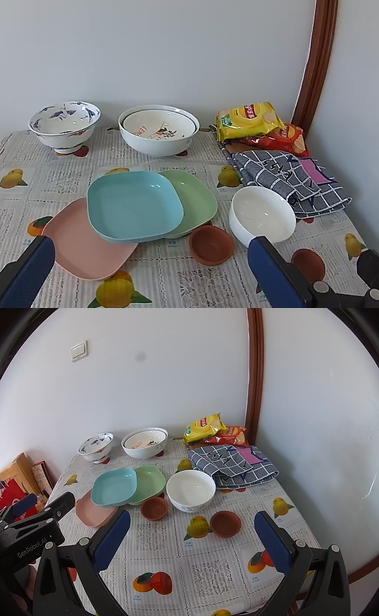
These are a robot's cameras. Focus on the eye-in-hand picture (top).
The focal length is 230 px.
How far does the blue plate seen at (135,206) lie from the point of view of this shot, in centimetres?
Around 36.4 cm.
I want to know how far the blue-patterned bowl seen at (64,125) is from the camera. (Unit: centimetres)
I'd estimate 55.0 cm.
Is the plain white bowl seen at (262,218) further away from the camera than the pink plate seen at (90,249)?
Yes
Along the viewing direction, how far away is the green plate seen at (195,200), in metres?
0.436 m, roughly.
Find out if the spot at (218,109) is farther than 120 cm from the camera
No
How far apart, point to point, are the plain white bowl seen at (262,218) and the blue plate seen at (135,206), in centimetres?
Best guess: 22.9 cm.
